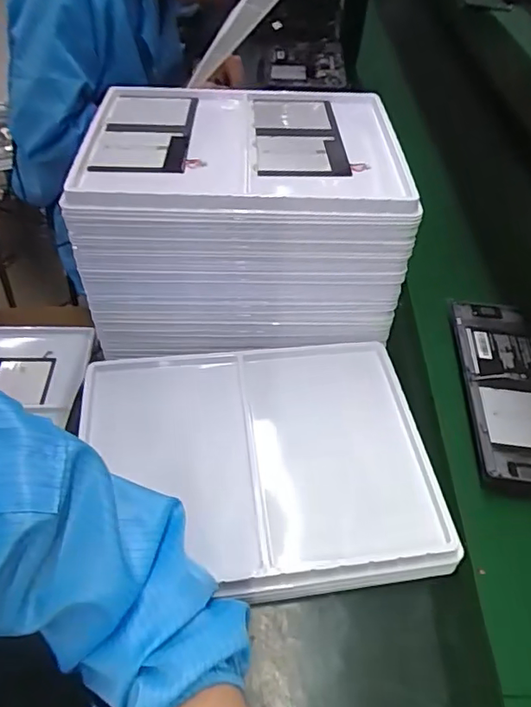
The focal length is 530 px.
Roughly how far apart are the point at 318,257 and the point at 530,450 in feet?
0.922

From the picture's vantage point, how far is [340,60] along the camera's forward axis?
1060mm

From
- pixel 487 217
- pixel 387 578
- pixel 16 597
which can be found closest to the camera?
pixel 16 597

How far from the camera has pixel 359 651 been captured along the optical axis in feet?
1.340

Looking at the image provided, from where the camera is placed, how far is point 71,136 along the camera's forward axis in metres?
0.805

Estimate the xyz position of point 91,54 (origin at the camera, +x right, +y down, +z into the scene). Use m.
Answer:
(-0.247, -0.424, 0.750)

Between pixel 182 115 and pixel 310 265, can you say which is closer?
pixel 310 265

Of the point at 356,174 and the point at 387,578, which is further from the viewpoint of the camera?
the point at 356,174

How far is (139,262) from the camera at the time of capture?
1.657ft

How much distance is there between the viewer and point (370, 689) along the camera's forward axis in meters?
0.392

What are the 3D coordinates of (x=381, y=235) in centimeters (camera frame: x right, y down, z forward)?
(10.8, -11.0, 49.1)

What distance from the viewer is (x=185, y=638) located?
313 millimetres

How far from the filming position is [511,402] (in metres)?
0.557

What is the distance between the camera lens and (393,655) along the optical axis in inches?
15.93

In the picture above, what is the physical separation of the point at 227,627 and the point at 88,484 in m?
0.122

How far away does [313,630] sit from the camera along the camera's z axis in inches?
16.49

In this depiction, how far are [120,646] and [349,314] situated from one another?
0.372 m

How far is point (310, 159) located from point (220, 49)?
29.2 centimetres

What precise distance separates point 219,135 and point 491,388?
418 mm

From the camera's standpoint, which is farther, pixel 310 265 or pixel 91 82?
pixel 91 82

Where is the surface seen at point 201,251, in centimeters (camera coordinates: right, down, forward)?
(-6.0, -9.6, 49.6)

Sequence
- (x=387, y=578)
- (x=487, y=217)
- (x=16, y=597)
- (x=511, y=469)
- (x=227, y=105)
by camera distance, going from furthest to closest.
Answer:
1. (x=487, y=217)
2. (x=227, y=105)
3. (x=511, y=469)
4. (x=387, y=578)
5. (x=16, y=597)

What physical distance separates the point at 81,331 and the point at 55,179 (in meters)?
0.257
